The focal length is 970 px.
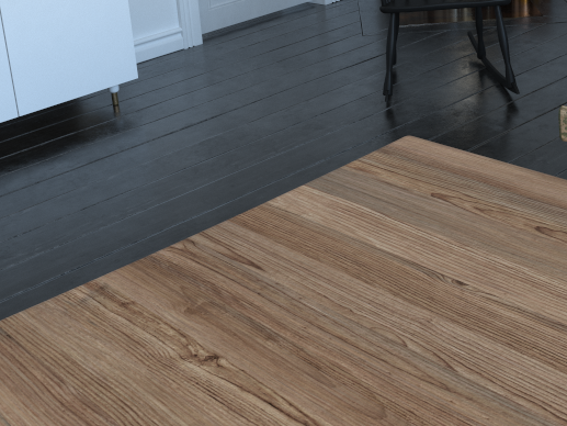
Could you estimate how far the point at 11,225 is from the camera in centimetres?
322

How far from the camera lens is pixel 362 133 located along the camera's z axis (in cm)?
374

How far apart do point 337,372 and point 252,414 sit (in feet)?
0.39

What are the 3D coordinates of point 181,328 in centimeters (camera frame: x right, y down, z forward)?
(-13, 15, 125)

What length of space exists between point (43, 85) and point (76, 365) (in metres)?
2.90

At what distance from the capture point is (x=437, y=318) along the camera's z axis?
123cm

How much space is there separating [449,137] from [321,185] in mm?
2114

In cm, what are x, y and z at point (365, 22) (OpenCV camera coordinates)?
(44, -103, 519)

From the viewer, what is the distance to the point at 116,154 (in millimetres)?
3734

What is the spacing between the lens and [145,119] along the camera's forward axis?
13.3ft

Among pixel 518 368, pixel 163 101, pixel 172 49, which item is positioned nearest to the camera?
pixel 518 368

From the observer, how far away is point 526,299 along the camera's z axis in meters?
1.26

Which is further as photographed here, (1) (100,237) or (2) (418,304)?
(1) (100,237)

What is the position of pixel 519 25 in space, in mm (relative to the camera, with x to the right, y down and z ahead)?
(1180, -941, 4906)

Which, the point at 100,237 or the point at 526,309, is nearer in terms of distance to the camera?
the point at 526,309

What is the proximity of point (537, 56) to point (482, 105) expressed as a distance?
689 mm

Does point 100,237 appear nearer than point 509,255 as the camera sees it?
No

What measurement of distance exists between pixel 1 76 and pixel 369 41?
1.94 meters

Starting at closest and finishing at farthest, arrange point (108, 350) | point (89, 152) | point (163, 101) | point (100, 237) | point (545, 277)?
point (108, 350) < point (545, 277) < point (100, 237) < point (89, 152) < point (163, 101)

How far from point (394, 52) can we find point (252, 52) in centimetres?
109

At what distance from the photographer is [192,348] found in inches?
47.4

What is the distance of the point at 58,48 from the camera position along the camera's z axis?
3.89 m

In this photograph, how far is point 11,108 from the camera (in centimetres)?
382
